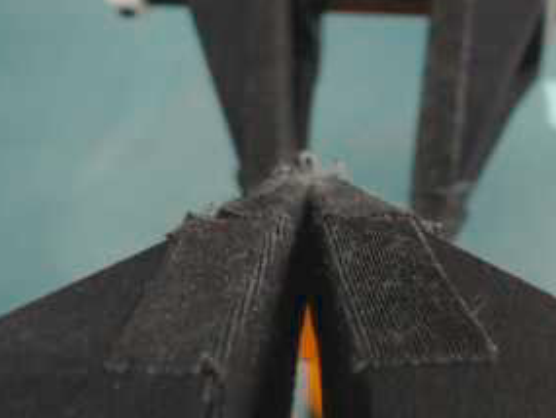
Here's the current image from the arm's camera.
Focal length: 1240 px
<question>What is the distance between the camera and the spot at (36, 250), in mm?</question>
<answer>495 millimetres</answer>
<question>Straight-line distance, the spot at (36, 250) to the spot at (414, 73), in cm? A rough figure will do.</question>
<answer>21 centimetres</answer>
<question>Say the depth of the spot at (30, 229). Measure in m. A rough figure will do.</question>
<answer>0.51 metres</answer>
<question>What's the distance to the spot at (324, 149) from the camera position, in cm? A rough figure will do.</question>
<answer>55 centimetres</answer>
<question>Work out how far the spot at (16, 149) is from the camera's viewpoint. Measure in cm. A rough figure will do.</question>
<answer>55 centimetres</answer>
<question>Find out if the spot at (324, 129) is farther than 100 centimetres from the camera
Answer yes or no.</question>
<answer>No</answer>
